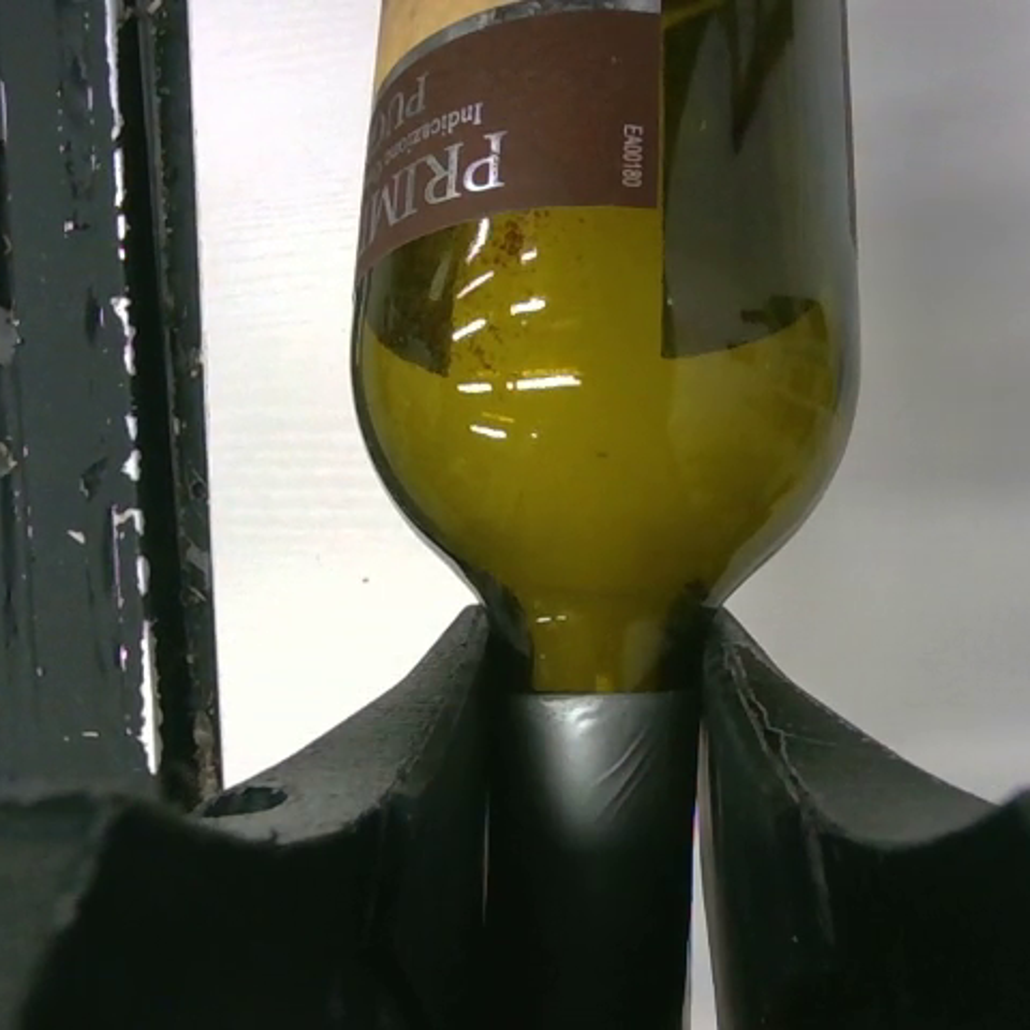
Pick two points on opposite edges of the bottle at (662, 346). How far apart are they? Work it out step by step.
Physical size ≈ 6.6 cm
Endpoints: (355, 346), (855, 346)
Size in the image = 855 - 355 = 500 px
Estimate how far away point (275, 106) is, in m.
0.280
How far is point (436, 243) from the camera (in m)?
0.112
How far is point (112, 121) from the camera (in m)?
0.286
